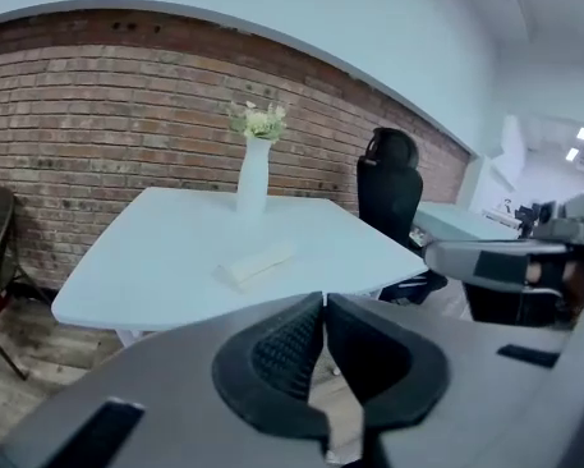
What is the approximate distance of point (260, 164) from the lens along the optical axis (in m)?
0.551

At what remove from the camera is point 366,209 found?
985mm

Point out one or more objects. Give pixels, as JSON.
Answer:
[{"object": "glasses case", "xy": [257, 264]}]

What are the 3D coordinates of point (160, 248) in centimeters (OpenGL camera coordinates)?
(-27.1, -3.8, -37.6)

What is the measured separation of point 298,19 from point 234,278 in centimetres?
96.0

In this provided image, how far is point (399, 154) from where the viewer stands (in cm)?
66.8

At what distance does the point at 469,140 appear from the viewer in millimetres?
1305

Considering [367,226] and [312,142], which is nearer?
[367,226]

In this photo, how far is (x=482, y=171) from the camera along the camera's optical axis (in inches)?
63.23

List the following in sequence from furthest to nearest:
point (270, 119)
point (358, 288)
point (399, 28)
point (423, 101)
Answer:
point (423, 101), point (399, 28), point (270, 119), point (358, 288)

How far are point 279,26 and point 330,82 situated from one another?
0.401 meters

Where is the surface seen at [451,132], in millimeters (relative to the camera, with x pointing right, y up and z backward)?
(1344, 825, -1139)

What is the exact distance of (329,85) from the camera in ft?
2.647

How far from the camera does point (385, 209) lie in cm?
79.1

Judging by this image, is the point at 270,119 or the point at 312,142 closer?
the point at 270,119

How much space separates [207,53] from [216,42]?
60mm

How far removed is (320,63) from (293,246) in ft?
3.040

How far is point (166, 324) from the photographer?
24.2 cm
